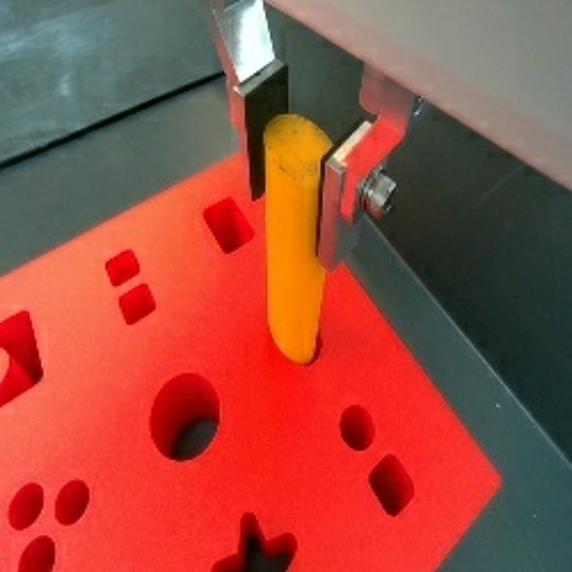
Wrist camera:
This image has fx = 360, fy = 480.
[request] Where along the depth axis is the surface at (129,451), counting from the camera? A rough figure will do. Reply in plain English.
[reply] 17 centimeters.
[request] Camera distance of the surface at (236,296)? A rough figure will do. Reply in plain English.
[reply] Close to 21 centimeters.
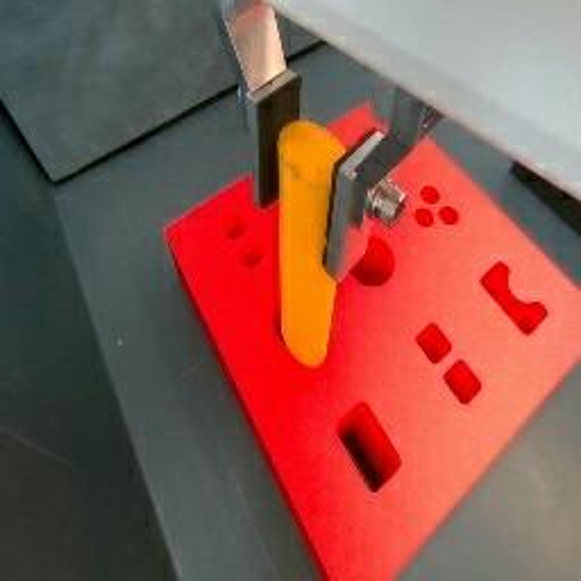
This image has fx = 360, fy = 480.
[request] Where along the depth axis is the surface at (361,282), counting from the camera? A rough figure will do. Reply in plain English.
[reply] 30 centimeters.
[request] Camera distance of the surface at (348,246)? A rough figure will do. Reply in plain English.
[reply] Close to 13 centimeters.
